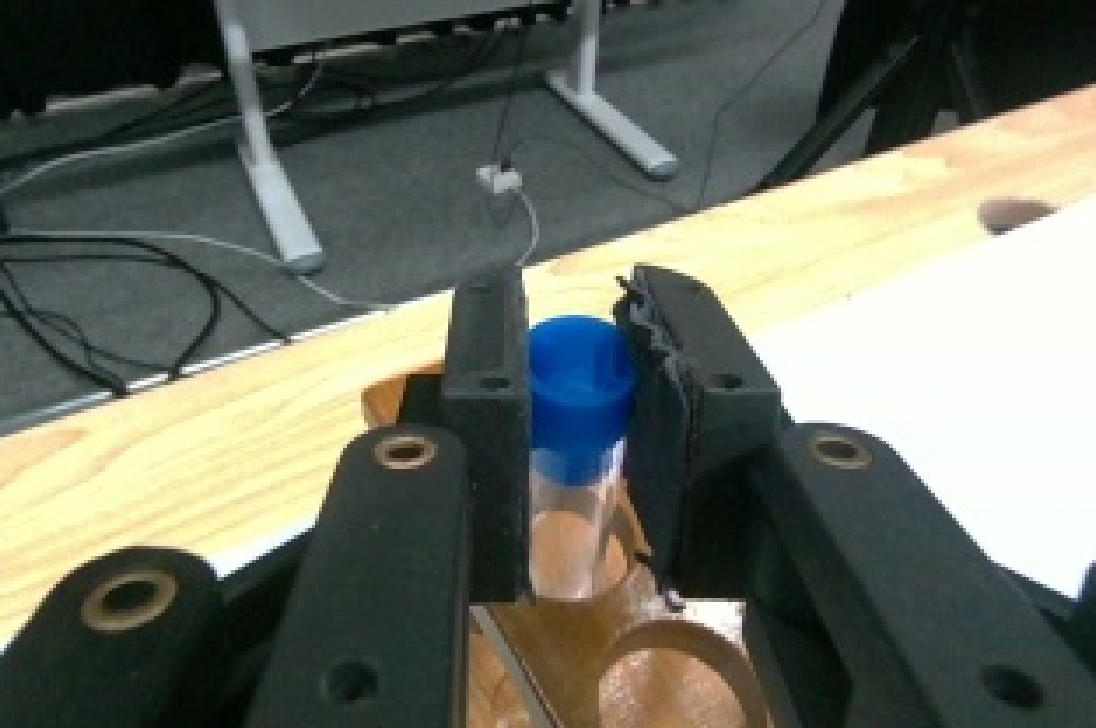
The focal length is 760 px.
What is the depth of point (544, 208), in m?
1.472
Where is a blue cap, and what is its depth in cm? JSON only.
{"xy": [583, 376], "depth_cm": 9.7}
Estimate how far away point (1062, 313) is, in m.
0.295
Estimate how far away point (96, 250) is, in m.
1.387
